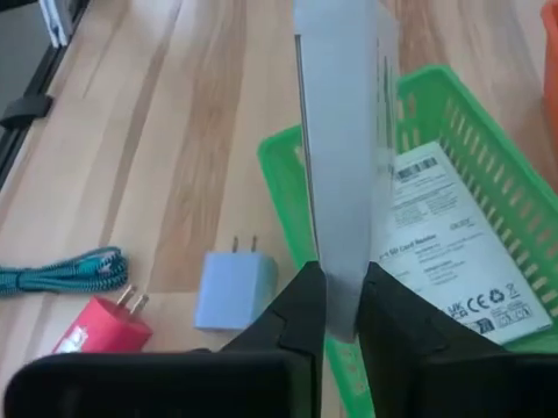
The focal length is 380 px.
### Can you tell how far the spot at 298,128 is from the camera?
203 millimetres.

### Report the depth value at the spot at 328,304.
96 millimetres.

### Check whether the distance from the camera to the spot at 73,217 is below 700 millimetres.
Yep.

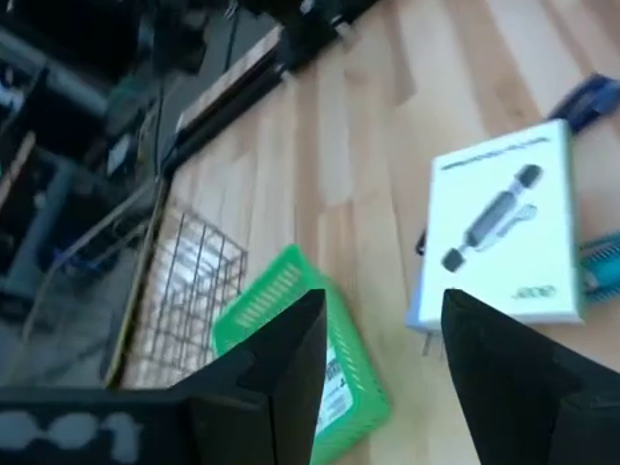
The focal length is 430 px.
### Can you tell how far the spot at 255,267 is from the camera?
486 millimetres.

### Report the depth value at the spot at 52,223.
3408 millimetres.

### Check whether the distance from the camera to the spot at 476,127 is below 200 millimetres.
Nope.

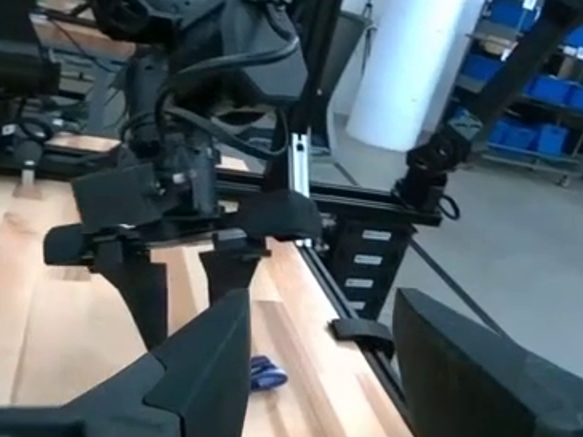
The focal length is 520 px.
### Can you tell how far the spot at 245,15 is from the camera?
307 millimetres.

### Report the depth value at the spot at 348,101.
4622 millimetres.

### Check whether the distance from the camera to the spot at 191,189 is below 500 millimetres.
Yep.

